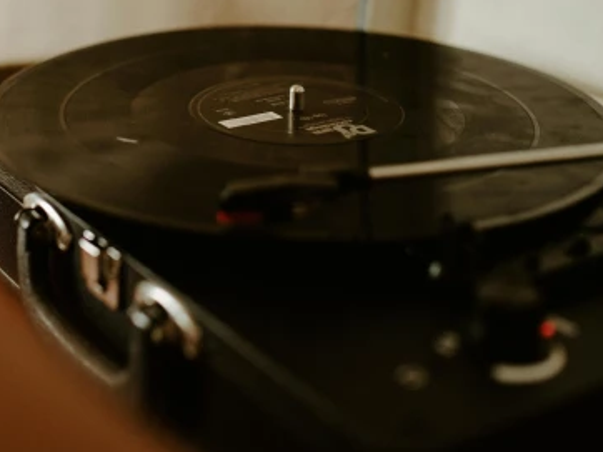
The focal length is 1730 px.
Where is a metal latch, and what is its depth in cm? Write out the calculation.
Location: (100, 269)
Endpoints: (89, 232), (114, 309)
Size in pixels = √((114 - 89)² + (309 - 232)²) = 81 px
Real size ≈ 3.4 cm
Distance = focal length · real size / size in pixels = 1730 · 3.4 / 81 = 72.6 cm
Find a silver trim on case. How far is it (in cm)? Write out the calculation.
Location: (172, 312)
Endpoints: (140, 282), (200, 346)
Size in pixels = √((200 - 140)² + (346 - 282)²) = 88 px
Real size ≈ 3.4 cm
Distance = focal length · real size / size in pixels = 1730 · 3.4 / 88 = 66.8 cm
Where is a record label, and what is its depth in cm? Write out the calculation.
Location: (305, 125)
Endpoints: (190, 107), (402, 115)
Size in pixels = √((402 - 190)² + (115 - 107)²) = 212 px
Real size ≈ 10.3 cm
Distance = focal length · real size / size in pixels = 1730 · 10.3 / 212 = 84.1 cm
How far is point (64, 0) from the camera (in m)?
1.365
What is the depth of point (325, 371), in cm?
63.9
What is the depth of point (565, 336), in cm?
66.1
